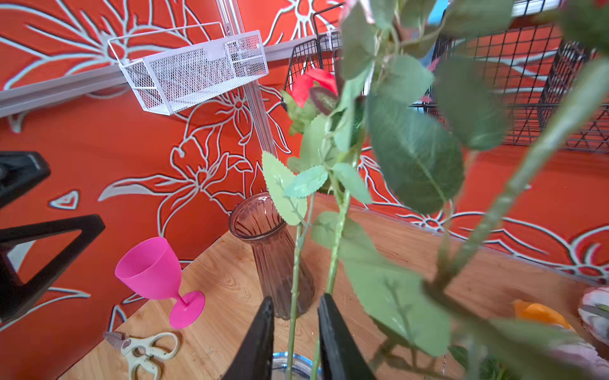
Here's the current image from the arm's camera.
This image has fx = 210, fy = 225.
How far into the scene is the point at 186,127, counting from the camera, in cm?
54.2 cm
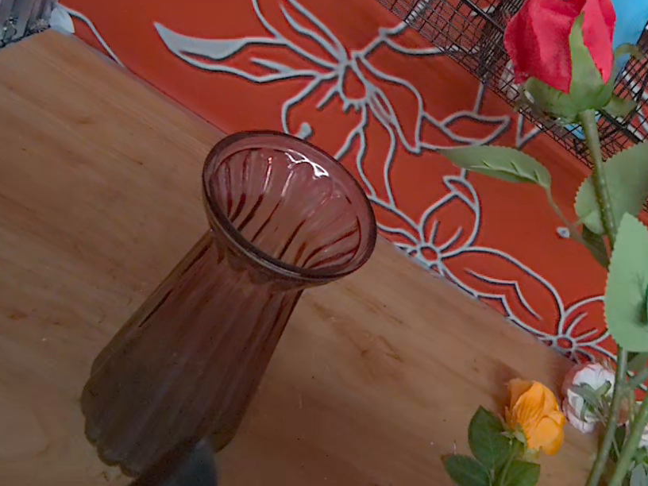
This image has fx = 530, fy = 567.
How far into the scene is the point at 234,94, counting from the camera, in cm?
65.0 cm
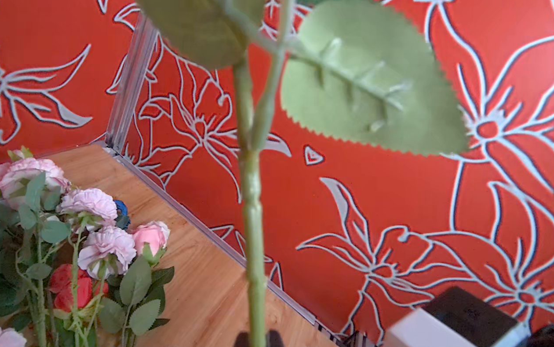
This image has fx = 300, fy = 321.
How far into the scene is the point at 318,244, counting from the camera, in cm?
64.7 cm
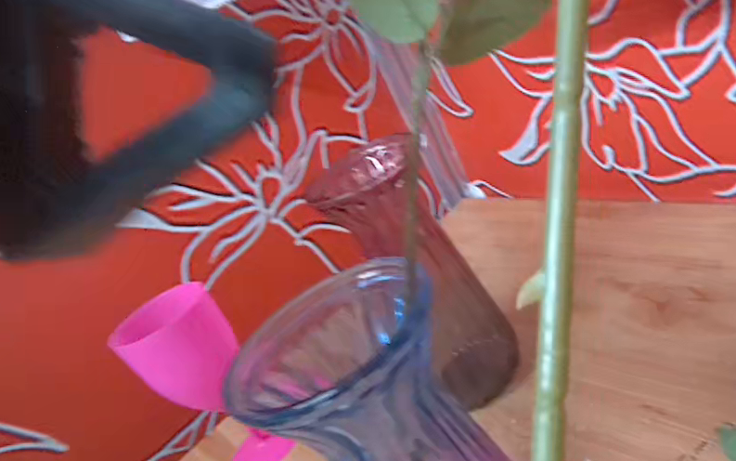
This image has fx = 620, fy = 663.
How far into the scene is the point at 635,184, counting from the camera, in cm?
70.1 cm
